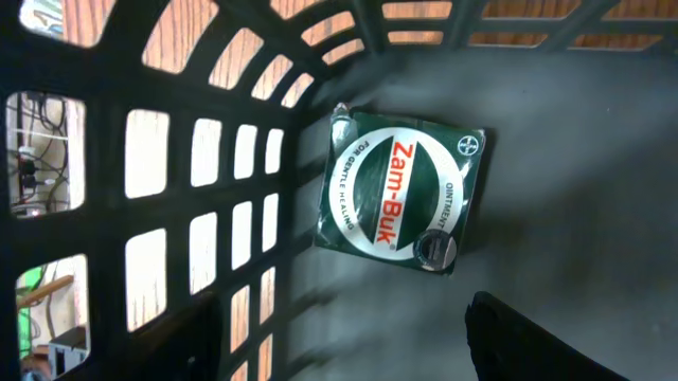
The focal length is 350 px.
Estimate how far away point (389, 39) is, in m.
0.143
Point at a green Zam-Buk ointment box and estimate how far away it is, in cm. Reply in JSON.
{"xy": [403, 191], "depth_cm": 14.1}
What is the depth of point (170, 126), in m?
0.088
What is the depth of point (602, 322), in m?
0.157
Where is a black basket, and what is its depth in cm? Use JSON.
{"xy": [95, 64], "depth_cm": 6.5}
